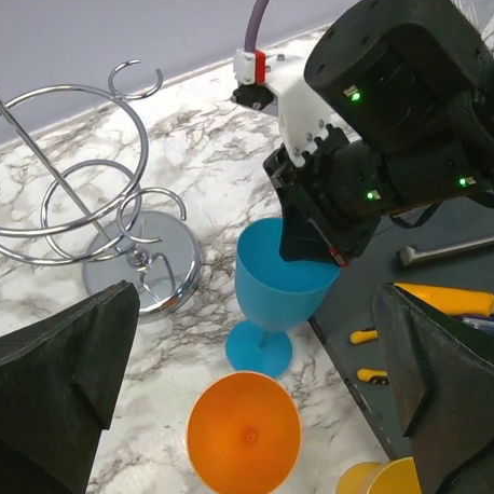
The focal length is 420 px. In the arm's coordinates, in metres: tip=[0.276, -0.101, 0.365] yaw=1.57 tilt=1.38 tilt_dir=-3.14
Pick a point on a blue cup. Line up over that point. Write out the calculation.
Blue cup: at (278, 291)
Where the gripper would land: (266, 395)
Offset right in the image ≈ 0.010 m
Offset up in the image ≈ 0.066 m
Image right, in the arm's axes = (cos(yaw), sin(yaw)) = (cos(1.57), sin(1.57)) = (0.001, 1.000)
Image up, in the arm's axes = (-sin(yaw), cos(yaw)) = (-1.000, 0.001)
Move = offset right × image right + offset up × image up = 0.010 × (0.001, 1.000) + 0.066 × (-1.000, 0.001) = (-0.066, 0.010) m
Target = tip + move = (0.276, -0.101) + (-0.066, 0.010) = (0.210, -0.091) m
Distance to move = √((-0.066)² + 0.010²) = 0.067 m
Lined up to begin with (within 0.02 m)? 0.067 ≥ 0.02, so no
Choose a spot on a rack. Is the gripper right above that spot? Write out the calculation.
Rack: at (164, 272)
Where the gripper would land: (266, 395)
Offset right in the image ≈ -0.126 m
Offset up in the image ≈ 0.160 m
Image right, in the arm's axes = (cos(yaw), sin(yaw)) = (cos(1.57), sin(1.57)) = (0.001, 1.000)
Image up, in the arm's axes = (-sin(yaw), cos(yaw)) = (-1.000, 0.001)
Move = offset right × image right + offset up × image up = -0.126 × (0.001, 1.000) + 0.160 × (-1.000, 0.001) = (-0.160, -0.126) m
Target = tip + move = (0.276, -0.101) + (-0.160, -0.126) = (0.116, -0.227) m
Distance to move = √((-0.160)² + (-0.126)²) = 0.204 m
Lined up (within 0.02 m)? 0.204 ≥ 0.02, so no
